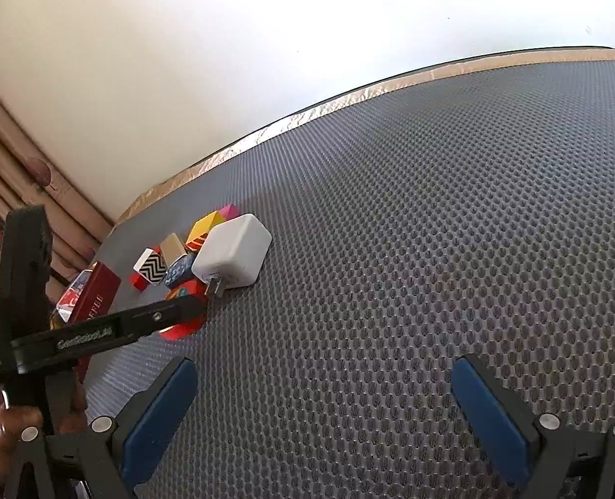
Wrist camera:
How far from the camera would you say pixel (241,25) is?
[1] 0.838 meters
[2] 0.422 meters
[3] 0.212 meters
2
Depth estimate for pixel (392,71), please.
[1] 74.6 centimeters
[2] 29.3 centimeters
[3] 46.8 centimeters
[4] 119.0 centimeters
3
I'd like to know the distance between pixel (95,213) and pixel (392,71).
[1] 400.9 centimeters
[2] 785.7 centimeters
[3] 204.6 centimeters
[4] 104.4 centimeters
4
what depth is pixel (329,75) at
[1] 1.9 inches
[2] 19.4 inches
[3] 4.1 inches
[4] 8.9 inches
2
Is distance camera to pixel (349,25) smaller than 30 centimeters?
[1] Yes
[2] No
2
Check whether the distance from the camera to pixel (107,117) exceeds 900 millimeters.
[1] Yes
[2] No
2
